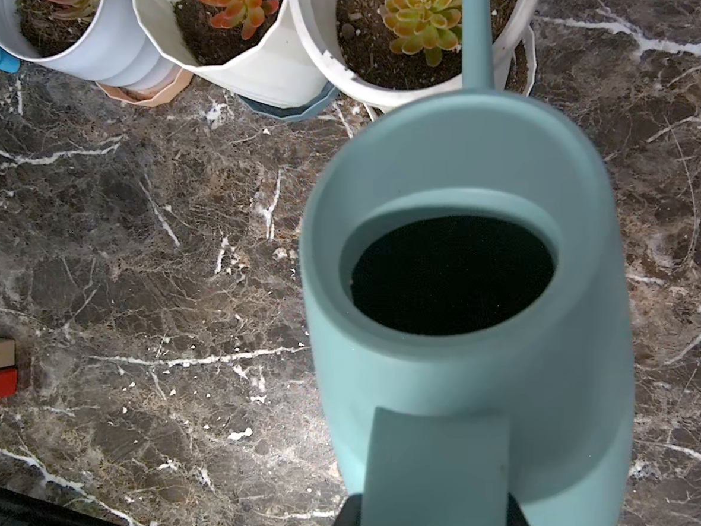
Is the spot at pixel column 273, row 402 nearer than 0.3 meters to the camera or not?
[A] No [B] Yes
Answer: A
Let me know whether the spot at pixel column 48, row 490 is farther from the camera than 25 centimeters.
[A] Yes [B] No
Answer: A
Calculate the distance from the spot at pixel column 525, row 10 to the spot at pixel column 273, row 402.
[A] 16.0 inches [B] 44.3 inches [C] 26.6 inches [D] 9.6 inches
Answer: A
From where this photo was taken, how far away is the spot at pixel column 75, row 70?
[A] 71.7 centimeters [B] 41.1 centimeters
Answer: B
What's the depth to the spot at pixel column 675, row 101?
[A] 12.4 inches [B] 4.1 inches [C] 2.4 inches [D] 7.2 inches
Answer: A
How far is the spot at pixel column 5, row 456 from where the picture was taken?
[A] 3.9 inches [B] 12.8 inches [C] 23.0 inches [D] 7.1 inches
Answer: C
